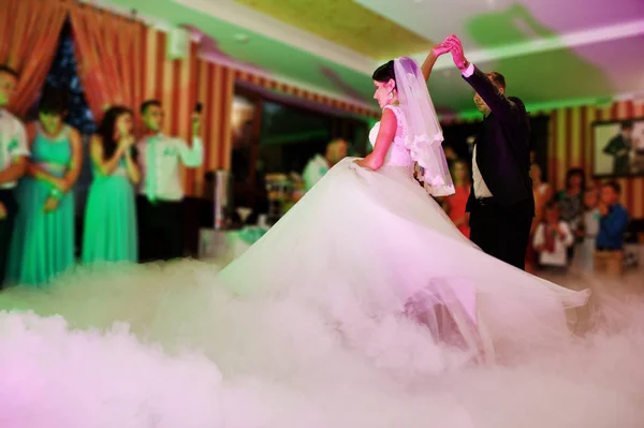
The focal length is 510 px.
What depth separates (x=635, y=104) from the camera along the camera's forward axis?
20.9ft

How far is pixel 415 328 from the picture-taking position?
84.7 inches

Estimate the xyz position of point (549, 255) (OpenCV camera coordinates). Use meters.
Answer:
(2.59, 0.48, 5.83)

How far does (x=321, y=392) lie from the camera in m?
1.76

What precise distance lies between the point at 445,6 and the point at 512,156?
8.21 ft

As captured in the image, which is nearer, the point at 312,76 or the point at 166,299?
the point at 166,299

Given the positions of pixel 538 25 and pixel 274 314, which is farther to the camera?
pixel 538 25

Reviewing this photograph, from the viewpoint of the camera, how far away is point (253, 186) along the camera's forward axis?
20.2ft

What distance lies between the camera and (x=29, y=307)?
8.66ft

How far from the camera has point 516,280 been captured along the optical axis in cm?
210

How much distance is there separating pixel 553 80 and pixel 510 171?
4040mm

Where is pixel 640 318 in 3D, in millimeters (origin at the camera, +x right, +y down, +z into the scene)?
(1885, 617, 3027)

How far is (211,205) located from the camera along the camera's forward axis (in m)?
5.28

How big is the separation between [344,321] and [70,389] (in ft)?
3.46

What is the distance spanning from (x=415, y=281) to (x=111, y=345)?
4.15 feet

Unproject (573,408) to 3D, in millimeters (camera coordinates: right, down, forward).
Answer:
(825, 637, 1675)

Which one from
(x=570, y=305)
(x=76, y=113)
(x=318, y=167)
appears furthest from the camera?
(x=318, y=167)

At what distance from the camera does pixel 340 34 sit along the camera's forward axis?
17.5 ft

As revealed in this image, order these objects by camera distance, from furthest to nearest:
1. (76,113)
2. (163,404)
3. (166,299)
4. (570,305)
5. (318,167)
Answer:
(318,167), (76,113), (166,299), (570,305), (163,404)

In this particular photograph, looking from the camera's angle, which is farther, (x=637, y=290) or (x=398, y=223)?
(x=637, y=290)

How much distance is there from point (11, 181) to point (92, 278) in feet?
2.79

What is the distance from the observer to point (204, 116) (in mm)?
5539

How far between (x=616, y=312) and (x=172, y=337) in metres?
2.60
